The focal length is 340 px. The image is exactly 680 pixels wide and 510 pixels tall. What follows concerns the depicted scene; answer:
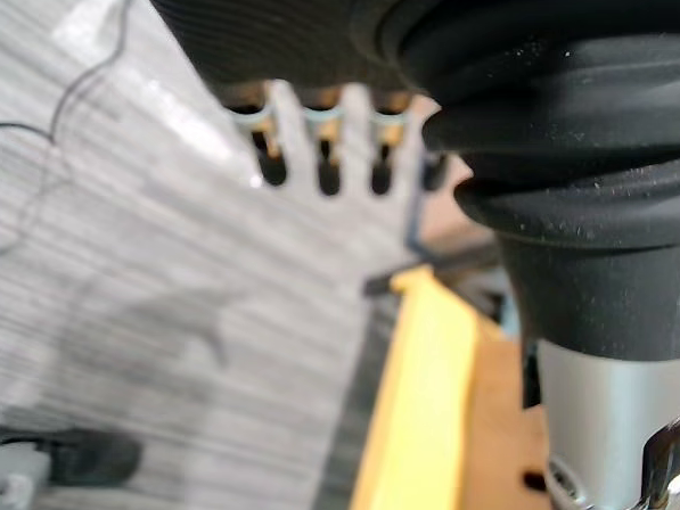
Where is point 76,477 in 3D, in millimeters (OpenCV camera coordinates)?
(-335, 284, 434)

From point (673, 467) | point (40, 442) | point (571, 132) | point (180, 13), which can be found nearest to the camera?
point (571, 132)

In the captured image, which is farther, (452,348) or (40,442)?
(452,348)

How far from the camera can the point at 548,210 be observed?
65 mm

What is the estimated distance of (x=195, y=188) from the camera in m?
0.618

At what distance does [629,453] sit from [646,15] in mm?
105

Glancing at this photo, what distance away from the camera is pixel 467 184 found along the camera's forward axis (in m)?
0.080

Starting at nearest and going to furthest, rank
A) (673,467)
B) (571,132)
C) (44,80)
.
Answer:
(571,132) < (673,467) < (44,80)

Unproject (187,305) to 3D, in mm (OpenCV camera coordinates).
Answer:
(-248, 83, 563)

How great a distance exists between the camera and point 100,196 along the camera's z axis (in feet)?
1.729

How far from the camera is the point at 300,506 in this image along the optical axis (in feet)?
1.937

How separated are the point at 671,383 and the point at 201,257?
0.603 metres

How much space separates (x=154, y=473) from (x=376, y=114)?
57.8 centimetres

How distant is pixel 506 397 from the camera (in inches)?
20.64

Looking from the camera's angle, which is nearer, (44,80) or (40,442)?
(40,442)

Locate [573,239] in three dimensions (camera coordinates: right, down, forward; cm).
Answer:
(4.7, -0.3, 7.0)

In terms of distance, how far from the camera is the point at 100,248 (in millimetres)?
512

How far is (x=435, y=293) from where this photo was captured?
0.615 metres

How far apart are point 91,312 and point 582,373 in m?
0.575

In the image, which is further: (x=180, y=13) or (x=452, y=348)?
(x=452, y=348)

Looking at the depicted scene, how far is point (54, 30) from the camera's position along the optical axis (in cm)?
54.0

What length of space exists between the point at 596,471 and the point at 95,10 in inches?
32.92

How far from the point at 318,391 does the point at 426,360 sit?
22.6 centimetres
